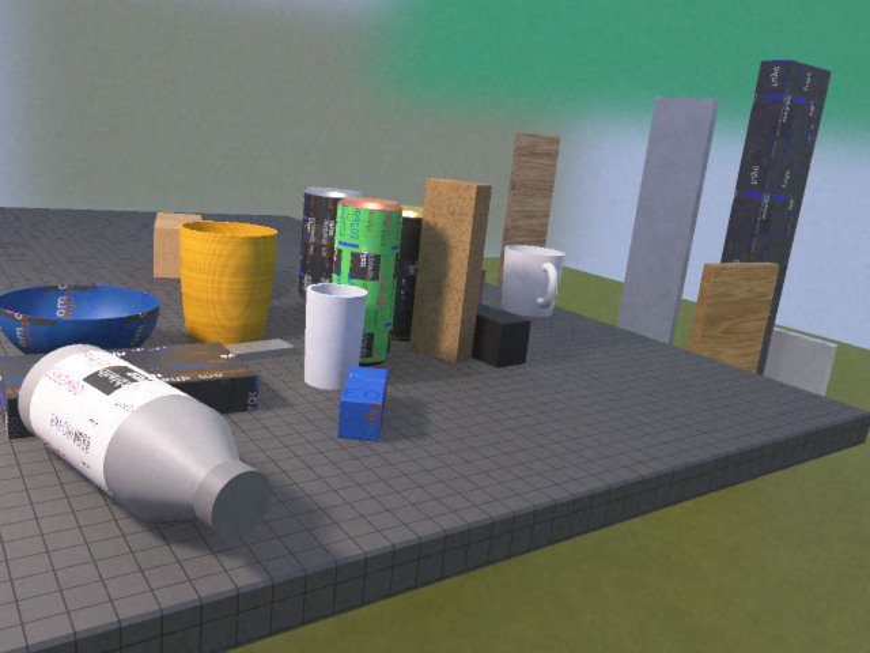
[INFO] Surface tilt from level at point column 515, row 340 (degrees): 90°
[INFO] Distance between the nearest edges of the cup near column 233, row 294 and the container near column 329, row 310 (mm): 82 millimeters
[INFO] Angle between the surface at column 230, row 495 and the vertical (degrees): 0°
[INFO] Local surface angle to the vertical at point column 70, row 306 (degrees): 21°
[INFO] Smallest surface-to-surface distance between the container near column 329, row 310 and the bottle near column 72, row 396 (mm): 144 millimeters
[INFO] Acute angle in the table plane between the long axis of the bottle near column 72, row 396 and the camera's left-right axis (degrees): 41°
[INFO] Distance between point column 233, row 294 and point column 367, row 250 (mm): 124 millimeters
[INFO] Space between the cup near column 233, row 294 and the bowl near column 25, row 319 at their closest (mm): 36 millimeters
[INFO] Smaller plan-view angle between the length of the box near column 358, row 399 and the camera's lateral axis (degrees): 89°
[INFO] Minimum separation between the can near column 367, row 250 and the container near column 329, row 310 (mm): 18 millimeters
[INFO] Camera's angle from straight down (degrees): 76°
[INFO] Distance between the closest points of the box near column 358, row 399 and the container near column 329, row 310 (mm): 21 millimeters
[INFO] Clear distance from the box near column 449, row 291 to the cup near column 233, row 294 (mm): 124 millimeters
